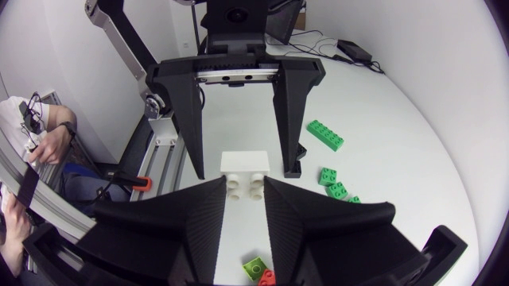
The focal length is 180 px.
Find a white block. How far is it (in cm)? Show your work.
Position in the image: (244, 164)
Edges: (224, 175), (267, 175)
Span in the image = 267 - 224 = 43 px
Real span ≈ 2.7 cm
Depth = focal length · real span / span in the image = 180 · 2.7 / 43 = 11.3 cm
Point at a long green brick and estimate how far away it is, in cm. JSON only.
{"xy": [316, 128], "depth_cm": 41.7}
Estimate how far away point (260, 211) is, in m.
0.303
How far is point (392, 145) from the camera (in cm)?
38.9
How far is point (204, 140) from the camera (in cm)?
43.1
